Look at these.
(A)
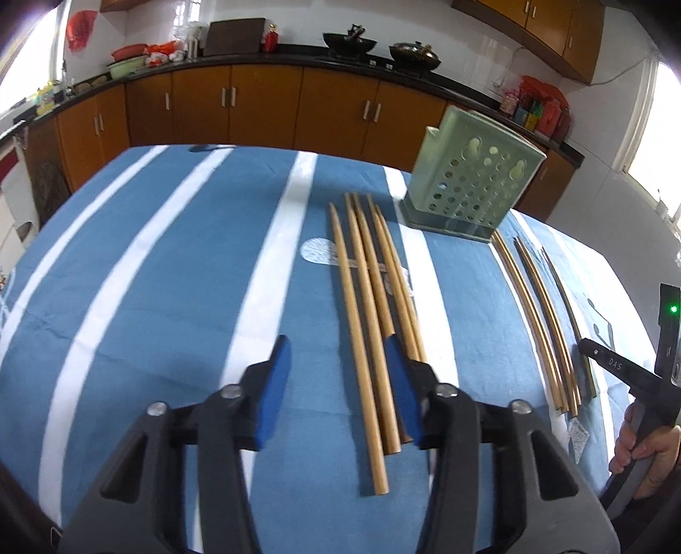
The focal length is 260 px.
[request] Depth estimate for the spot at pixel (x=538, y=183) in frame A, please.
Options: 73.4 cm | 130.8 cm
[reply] 130.8 cm
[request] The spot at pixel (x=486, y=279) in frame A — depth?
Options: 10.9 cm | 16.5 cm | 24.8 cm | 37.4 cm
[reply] 24.8 cm
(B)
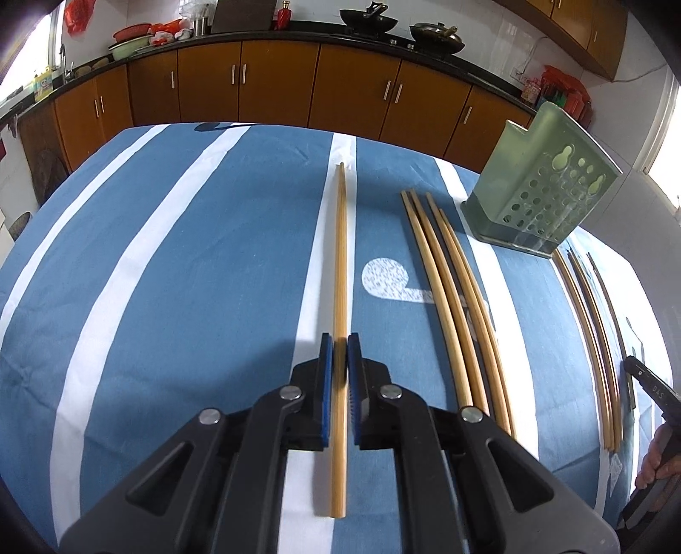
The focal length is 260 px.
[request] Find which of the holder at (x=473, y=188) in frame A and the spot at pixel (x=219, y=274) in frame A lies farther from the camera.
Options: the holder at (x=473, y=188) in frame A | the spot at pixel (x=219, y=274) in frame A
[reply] the holder at (x=473, y=188) in frame A
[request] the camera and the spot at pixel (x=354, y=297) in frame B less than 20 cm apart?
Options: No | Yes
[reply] Yes
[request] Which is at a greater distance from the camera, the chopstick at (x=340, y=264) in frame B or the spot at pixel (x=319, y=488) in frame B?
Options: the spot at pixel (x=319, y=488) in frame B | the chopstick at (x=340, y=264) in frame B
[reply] the chopstick at (x=340, y=264) in frame B
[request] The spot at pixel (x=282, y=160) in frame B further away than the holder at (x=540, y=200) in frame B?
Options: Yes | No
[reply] Yes
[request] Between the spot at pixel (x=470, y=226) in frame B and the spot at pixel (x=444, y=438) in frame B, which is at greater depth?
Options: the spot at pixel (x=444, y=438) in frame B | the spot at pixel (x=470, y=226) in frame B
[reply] the spot at pixel (x=470, y=226) in frame B
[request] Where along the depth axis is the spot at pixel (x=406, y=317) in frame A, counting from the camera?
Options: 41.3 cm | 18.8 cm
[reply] 18.8 cm
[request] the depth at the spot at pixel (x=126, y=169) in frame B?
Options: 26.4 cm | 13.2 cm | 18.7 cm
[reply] 18.7 cm
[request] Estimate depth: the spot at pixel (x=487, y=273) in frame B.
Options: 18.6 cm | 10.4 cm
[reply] 18.6 cm
